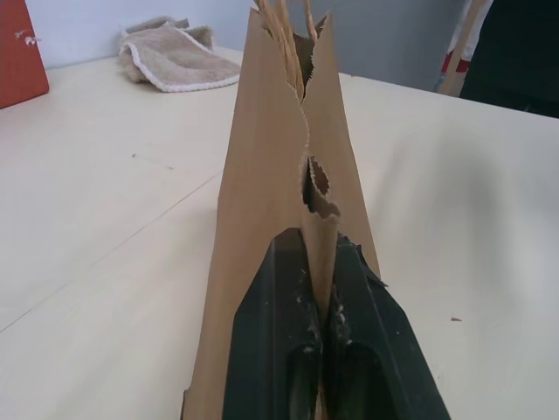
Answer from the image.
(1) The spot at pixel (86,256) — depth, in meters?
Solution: 0.235 m
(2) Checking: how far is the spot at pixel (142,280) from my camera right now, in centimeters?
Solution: 22.4 cm
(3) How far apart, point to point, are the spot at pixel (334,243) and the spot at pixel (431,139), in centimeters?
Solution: 41.0 cm
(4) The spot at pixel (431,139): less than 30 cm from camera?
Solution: no
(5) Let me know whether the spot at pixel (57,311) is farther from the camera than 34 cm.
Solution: no
